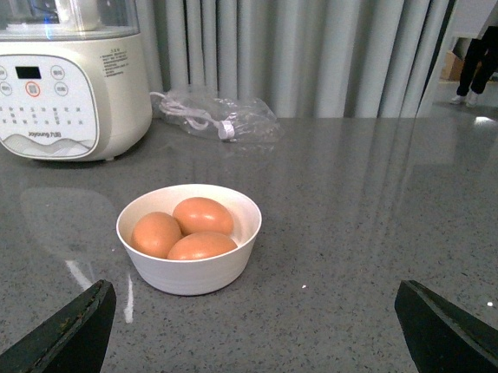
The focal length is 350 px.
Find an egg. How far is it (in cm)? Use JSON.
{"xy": [198, 214], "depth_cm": 30.2}
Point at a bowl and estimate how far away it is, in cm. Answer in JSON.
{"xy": [199, 277], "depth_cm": 24.8}
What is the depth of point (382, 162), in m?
0.500
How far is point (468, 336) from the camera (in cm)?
7.4
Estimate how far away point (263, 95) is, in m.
0.718
